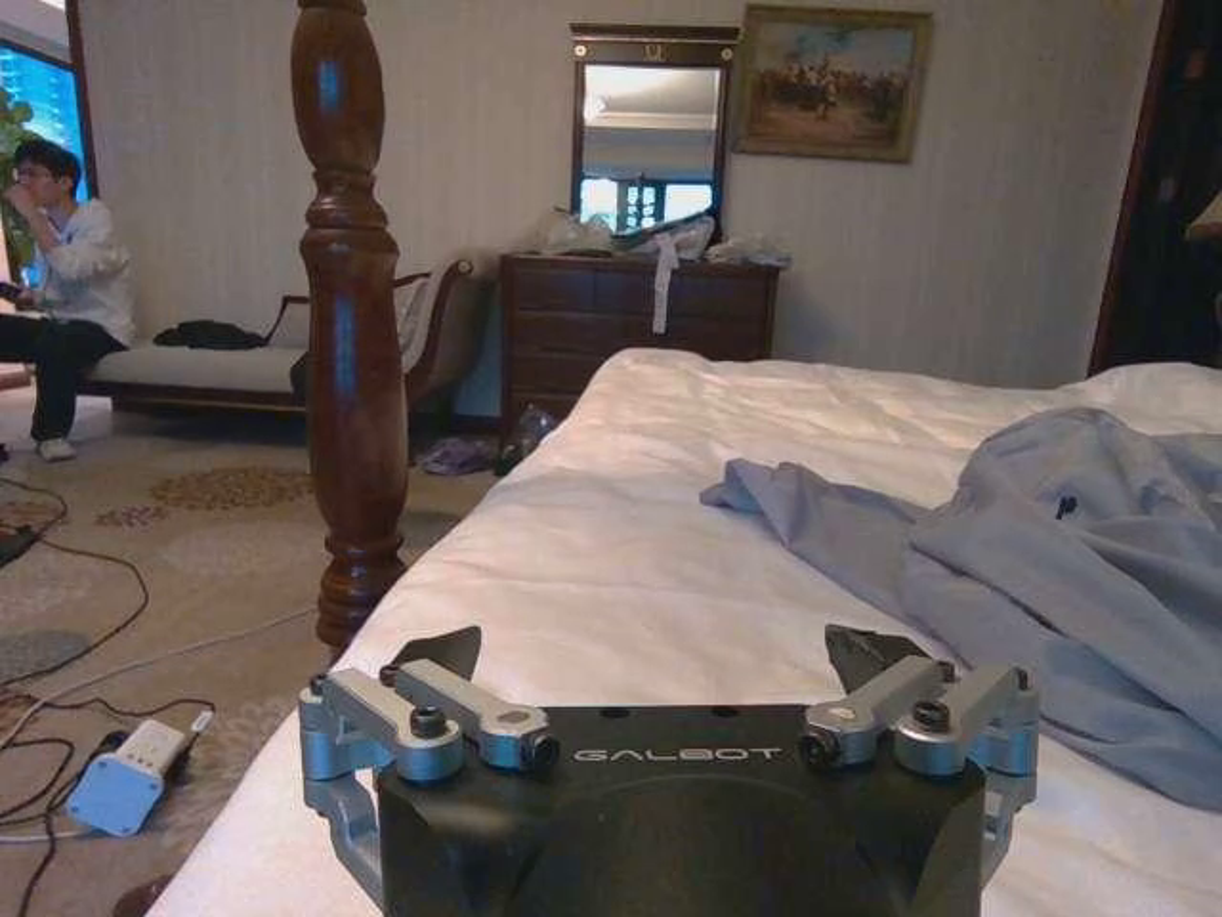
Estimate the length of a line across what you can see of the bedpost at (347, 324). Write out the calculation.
Actual span ~ 7.3 cm
Edges: (311, 326), (391, 322)
Span in pixels = sqrt((391 - 311)**2 + (326 - 322)**2) = 80 px
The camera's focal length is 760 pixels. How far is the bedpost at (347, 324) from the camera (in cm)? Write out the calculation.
Distance from the camera = focal length * actual span / span in pixels = 760 * 7.3 / 80 = 69.3 cm
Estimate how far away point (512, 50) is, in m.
3.420
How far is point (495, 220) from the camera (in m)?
3.597
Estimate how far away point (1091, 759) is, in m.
0.310
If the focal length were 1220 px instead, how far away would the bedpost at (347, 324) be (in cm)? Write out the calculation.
Distance from the camera = focal length * actual span / span in pixels = 1220 * 7.3 / 80 = 111.3 cm
